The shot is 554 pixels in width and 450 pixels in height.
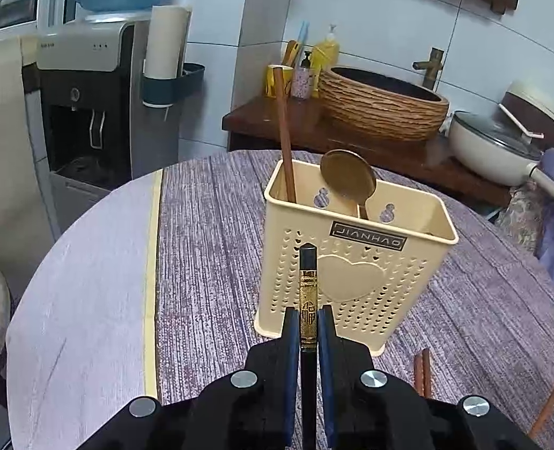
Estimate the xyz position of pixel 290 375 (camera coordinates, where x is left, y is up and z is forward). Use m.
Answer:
(-0.003, -0.039, 0.080)

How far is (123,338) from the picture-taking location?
0.275 m

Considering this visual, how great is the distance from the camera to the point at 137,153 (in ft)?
2.489

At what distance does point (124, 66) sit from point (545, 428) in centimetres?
91.3

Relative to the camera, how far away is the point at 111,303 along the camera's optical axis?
0.305m

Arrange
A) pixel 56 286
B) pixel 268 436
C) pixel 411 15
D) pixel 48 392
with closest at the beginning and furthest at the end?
pixel 268 436 → pixel 48 392 → pixel 56 286 → pixel 411 15

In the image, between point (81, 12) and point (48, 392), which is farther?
point (81, 12)

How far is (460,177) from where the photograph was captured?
718mm

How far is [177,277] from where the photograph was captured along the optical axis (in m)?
0.351

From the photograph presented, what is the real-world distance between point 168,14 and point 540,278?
0.870 metres

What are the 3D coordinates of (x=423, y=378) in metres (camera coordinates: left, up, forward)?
(-0.140, -0.151, 0.273)

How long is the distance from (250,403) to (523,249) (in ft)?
2.063

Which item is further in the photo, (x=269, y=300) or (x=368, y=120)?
(x=368, y=120)

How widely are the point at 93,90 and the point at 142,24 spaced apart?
0.605 ft

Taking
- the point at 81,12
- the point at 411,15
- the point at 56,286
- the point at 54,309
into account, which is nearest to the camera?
the point at 54,309

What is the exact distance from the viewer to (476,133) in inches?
26.73

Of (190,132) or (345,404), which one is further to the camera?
(190,132)

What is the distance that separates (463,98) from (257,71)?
0.736 meters

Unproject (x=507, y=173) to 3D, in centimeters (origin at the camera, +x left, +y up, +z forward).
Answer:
(-57.1, 13.4, 67.1)

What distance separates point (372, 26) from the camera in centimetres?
95.7

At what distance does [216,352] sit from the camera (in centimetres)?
28.2

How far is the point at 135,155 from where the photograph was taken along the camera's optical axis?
2.481 feet

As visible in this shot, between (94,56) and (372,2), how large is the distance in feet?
2.926
